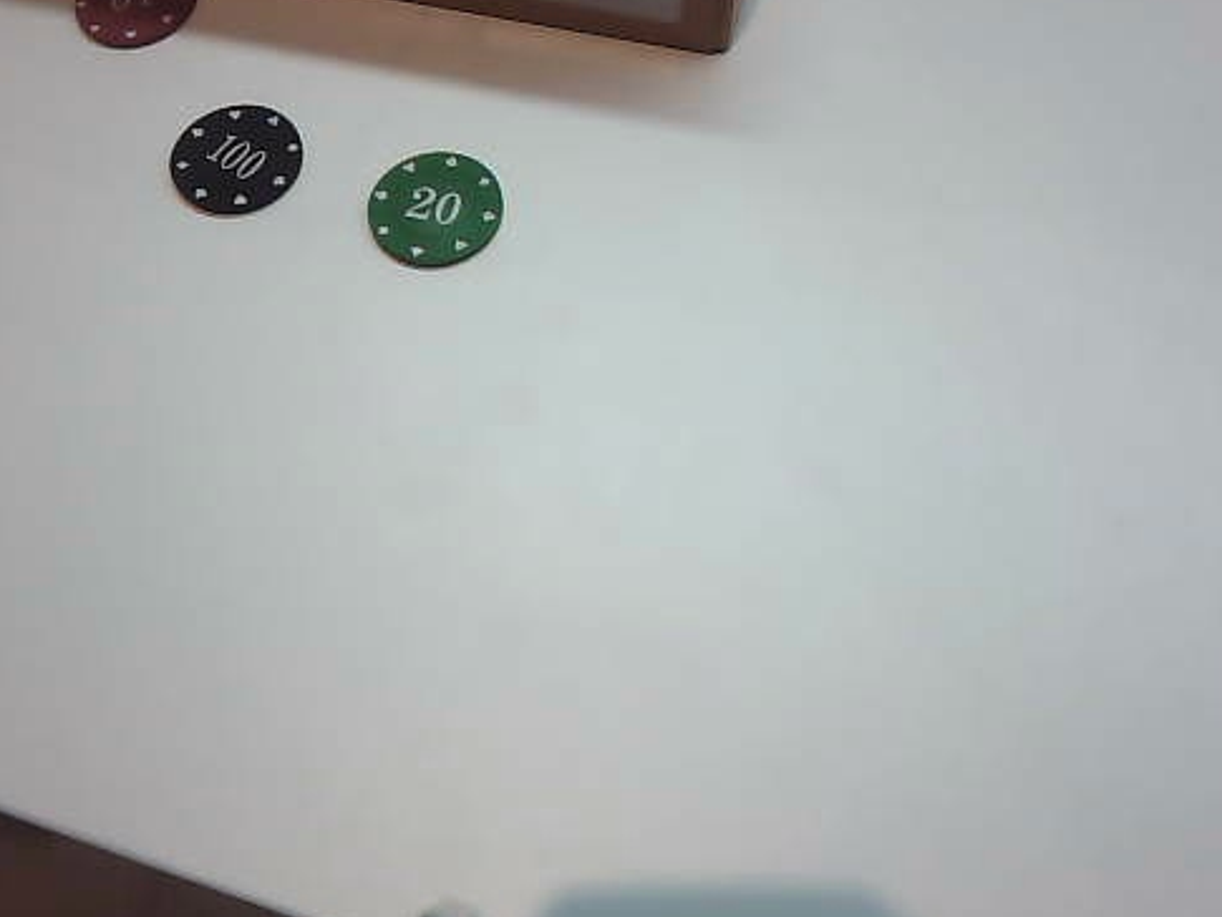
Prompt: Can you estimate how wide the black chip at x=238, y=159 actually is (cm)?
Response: 3.9cm

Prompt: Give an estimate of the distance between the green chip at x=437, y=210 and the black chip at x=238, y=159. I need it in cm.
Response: 6.3cm

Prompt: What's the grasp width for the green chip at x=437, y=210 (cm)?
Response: 4.0cm

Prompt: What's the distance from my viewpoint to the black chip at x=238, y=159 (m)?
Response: 0.337m

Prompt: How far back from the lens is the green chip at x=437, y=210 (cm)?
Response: 32.5cm

